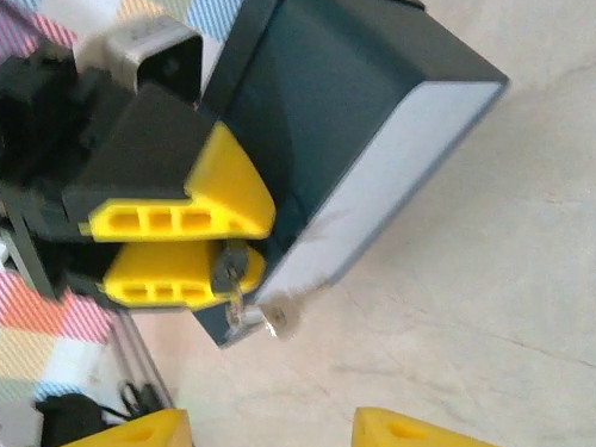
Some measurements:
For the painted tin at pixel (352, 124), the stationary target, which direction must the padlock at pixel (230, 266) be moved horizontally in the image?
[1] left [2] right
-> [2]
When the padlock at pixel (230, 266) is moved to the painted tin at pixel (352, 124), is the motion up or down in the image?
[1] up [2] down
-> [1]
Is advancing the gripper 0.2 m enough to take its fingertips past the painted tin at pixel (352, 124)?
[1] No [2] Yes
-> [2]
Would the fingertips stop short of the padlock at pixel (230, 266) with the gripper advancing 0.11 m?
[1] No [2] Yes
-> [1]
